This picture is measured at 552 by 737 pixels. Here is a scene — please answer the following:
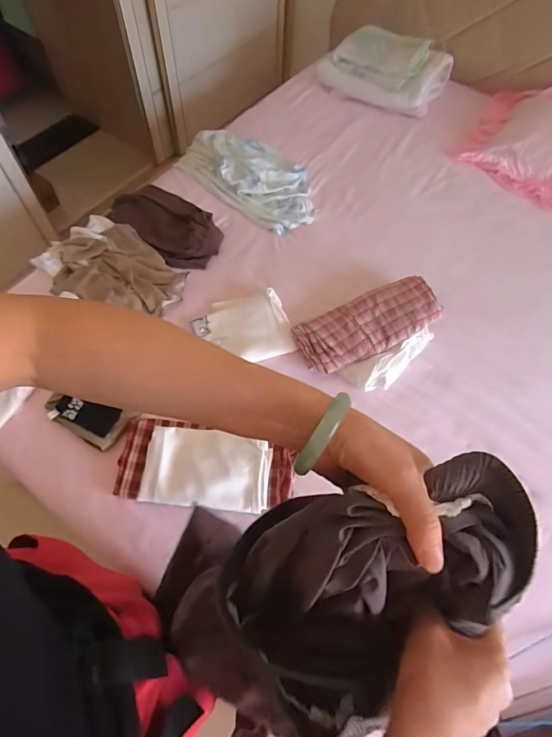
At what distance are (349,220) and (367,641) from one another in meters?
1.115

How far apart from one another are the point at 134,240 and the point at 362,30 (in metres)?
1.243

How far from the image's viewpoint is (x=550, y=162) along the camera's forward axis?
1.306 m

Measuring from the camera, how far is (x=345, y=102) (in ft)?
4.931

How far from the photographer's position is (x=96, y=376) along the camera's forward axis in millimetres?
291

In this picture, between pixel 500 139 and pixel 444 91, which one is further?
pixel 444 91

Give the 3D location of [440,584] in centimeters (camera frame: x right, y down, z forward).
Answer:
(11.2, 14.7, 28.8)

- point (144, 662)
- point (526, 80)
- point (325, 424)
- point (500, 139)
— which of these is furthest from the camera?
point (526, 80)

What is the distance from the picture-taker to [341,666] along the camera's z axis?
1.229 feet

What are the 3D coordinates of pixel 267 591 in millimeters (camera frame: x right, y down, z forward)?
(-7, 177, 337)

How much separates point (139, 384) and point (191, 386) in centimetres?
3.6

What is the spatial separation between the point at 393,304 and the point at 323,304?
6.92 inches

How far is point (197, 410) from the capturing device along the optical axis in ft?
0.992

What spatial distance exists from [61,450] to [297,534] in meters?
0.759

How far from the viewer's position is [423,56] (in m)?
1.475

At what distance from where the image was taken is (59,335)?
0.936ft

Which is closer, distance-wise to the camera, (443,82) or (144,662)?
(144,662)

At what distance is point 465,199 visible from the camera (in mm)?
1308

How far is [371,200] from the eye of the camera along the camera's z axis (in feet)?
4.174

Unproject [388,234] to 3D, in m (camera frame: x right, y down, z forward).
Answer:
(0.318, -0.379, 1.203)

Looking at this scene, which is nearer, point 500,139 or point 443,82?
point 500,139

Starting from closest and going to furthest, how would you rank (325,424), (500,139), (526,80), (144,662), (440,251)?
1. (325,424)
2. (144,662)
3. (440,251)
4. (500,139)
5. (526,80)

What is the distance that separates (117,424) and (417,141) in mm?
1331
